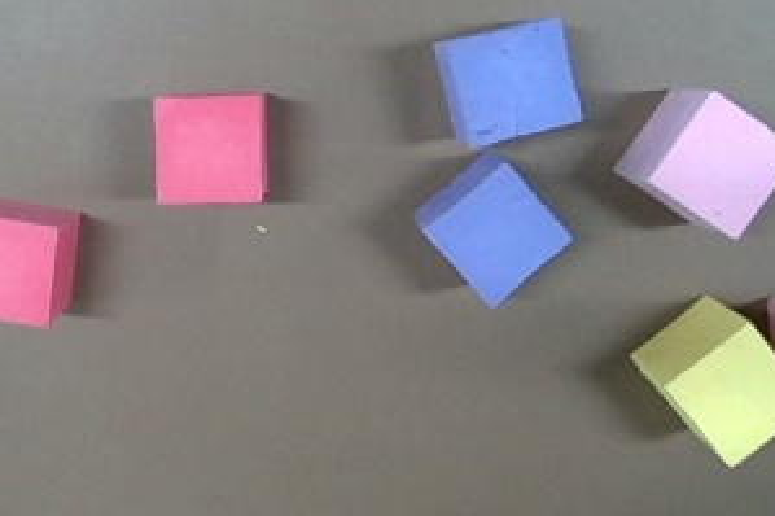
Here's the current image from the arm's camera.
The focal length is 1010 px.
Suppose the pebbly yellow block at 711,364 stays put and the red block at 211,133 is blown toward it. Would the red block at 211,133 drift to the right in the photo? yes
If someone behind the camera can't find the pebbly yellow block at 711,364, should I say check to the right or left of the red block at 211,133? right
